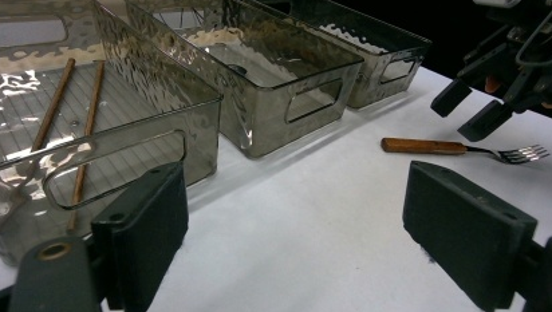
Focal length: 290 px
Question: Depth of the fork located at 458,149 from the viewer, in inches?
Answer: 12.9

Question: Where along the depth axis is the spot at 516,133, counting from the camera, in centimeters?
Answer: 40.7

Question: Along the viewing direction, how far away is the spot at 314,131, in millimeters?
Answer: 332

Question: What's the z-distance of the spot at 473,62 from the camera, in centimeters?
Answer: 31.7

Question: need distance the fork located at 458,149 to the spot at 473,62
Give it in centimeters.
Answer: 9.6

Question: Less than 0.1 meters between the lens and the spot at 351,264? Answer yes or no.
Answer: No

